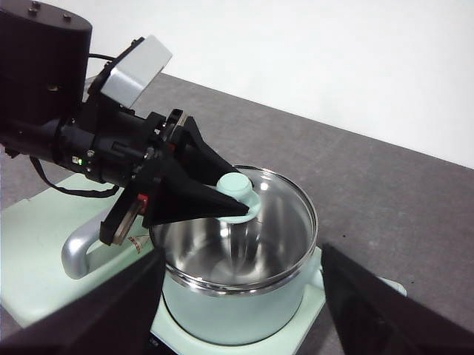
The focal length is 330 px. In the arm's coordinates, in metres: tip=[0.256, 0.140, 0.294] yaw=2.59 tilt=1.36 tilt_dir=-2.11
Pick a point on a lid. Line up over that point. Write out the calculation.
Lid: pixel (234, 258)
Where the gripper would land: below the picture
Gap right in the picture ≈ -0.015 m
Gap up in the picture ≈ 0.167 m
Picture right, in the arm's axes = (cos(yaw), sin(yaw)) = (cos(2.59), sin(2.59)) = (-0.852, 0.524)
Picture up, in the arm's axes = (-sin(yaw), cos(yaw)) = (-0.524, -0.852)
Move = gap right × picture right + gap up × picture up = -0.015 × (-0.852, 0.524) + 0.167 × (-0.524, -0.852) = (-0.075, -0.150) m
Target = tip + move = (0.256, 0.140) + (-0.075, -0.150) = (0.181, -0.010) m
Distance to move = √((-0.075)² + (-0.150)²) = 0.168 m
Lined up before moving (within 0.02 m)? 0.168 ≥ 0.02, so no
